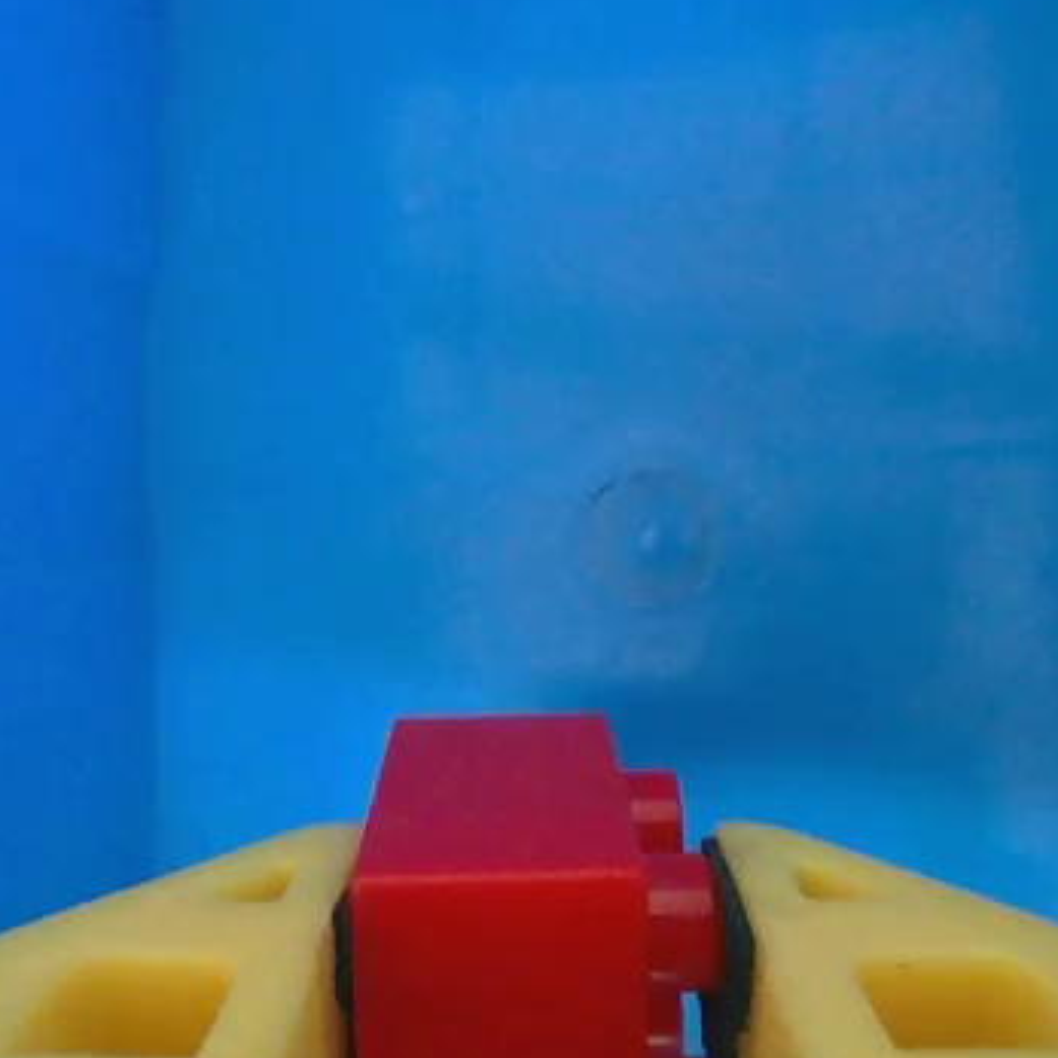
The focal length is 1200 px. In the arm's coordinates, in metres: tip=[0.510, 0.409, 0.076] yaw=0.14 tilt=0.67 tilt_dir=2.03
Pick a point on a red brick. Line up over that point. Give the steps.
Red brick: at (501, 931)
Going straight down, the gripper lands at: (548, 877)
Offset right in the image ≈ 0.002 m
Offset up in the image ≈ 0.000 m
Image right, in the arm's axes = (cos(yaw), sin(yaw)) = (cos(0.14), sin(0.14)) = (0.990, 0.140)
Image up, in the arm's axes = (-sin(yaw), cos(yaw)) = (-0.140, 0.990)
Move = offset right × image right + offset up × image up = 0.002 × (0.990, 0.140) + 0.000 × (-0.140, 0.990) = (0.002, 0.000) m
Goal = tip + move = (0.510, 0.409) + (0.002, 0.000) = (0.512, 0.409) m
Length of the move = √(0.002² + 0.000²) = 0.002 m
Lined up before the move (within 0.02 m)? 0.002 < 0.02, so yes
